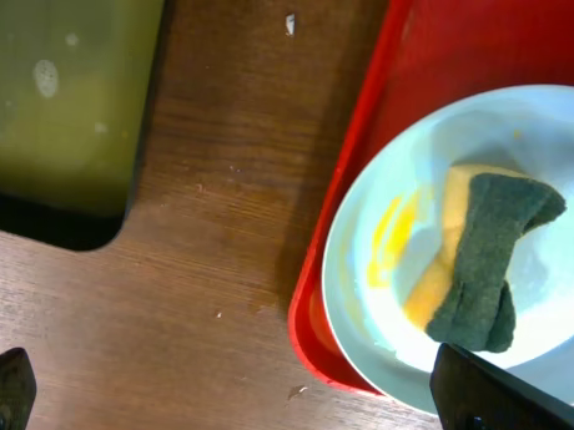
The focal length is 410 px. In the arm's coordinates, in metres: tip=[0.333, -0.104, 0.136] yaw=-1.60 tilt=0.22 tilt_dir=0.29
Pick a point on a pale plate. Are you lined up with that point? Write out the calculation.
Pale plate: at (552, 131)
Going straight down, the gripper lands at: (251, 222)
Error right in the image ≈ 0.152 m
Error up in the image ≈ 0.054 m
Image right, in the arm's axes = (cos(yaw), sin(yaw)) = (cos(-1.60), sin(-1.60)) = (-0.029, -1.000)
Image up, in the arm's axes = (-sin(yaw), cos(yaw)) = (1.000, -0.029)
Move = error right × image right + error up × image up = 0.152 × (-0.029, -1.000) + 0.054 × (1.000, -0.029) = (0.050, -0.154) m
Goal = tip + move = (0.333, -0.104) + (0.050, -0.154) = (0.383, -0.258) m
Length of the move = √(0.050² + (-0.154)²) = 0.162 m
Lined up (within 0.02 m)? 0.162 ≥ 0.02, so no
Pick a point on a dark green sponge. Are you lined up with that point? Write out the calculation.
Dark green sponge: at (513, 203)
Going straight down, the gripper lands at: (251, 222)
Error right in the image ≈ 0.118 m
Error up in the image ≈ 0.023 m
Image right, in the arm's axes = (cos(yaw), sin(yaw)) = (cos(-1.60), sin(-1.60)) = (-0.029, -1.000)
Image up, in the arm's axes = (-sin(yaw), cos(yaw)) = (1.000, -0.029)
Move = error right × image right + error up × image up = 0.118 × (-0.029, -1.000) + 0.023 × (1.000, -0.029) = (0.020, -0.119) m
Goal = tip + move = (0.333, -0.104) + (0.020, -0.119) = (0.353, -0.223) m
Length of the move = √(0.020² + (-0.119)²) = 0.121 m
Lined up (within 0.02 m)? 0.121 ≥ 0.02, so no
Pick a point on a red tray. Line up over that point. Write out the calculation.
Red tray: at (461, 47)
Going straight down, the gripper lands at: (251, 222)
Error right in the image ≈ 0.103 m
Error up in the image ≈ 0.094 m
Image right, in the arm's axes = (cos(yaw), sin(yaw)) = (cos(-1.60), sin(-1.60)) = (-0.029, -1.000)
Image up, in the arm's axes = (-sin(yaw), cos(yaw)) = (1.000, -0.029)
Move = error right × image right + error up × image up = 0.103 × (-0.029, -1.000) + 0.094 × (1.000, -0.029) = (0.091, -0.106) m
Goal = tip + move = (0.333, -0.104) + (0.091, -0.106) = (0.424, -0.210) m
Length of the move = √(0.091² + (-0.106)²) = 0.140 m
Already lined up (within 0.02 m)? 0.140 ≥ 0.02, so no
